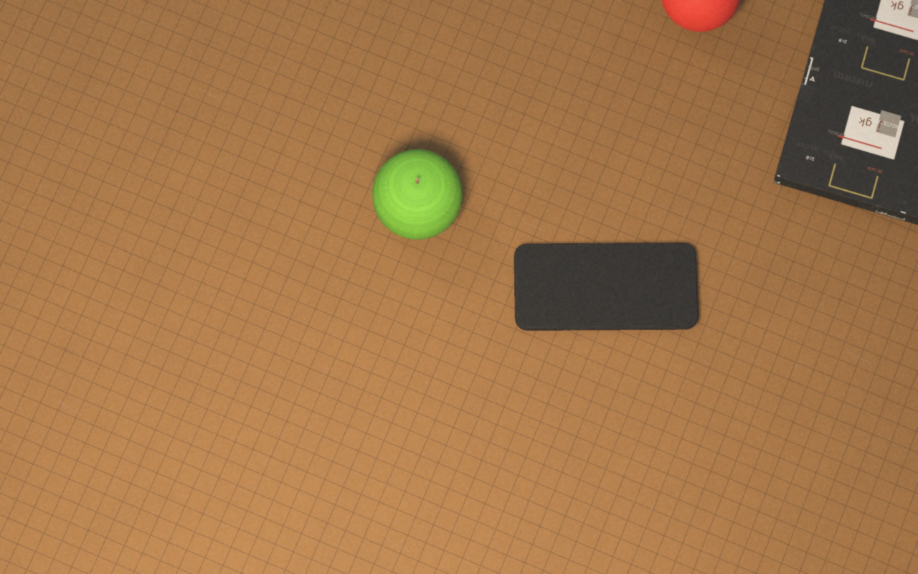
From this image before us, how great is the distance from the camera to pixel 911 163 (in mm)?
2011

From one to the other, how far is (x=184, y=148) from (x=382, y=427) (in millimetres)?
305

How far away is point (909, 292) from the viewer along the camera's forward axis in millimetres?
2004

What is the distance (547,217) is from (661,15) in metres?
0.215

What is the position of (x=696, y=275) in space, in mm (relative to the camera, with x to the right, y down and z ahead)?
(206, -10, 1997)

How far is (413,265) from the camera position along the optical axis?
2.003 m

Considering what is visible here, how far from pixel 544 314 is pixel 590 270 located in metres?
0.057

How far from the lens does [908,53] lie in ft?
6.677

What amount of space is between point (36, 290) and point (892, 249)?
74.8 cm

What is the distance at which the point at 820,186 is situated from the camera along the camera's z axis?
6.577 feet

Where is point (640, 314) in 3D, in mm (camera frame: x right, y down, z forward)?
(157, 24, 1987)

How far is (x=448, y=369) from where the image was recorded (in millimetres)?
1981

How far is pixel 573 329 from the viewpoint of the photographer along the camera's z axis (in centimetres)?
198.6

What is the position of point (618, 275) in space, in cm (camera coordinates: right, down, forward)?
(13.9, -1.0, 199.5)

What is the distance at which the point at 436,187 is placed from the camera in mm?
1947

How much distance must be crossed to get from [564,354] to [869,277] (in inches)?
10.90

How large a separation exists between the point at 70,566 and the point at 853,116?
0.782 meters

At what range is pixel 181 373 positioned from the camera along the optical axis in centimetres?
197.7
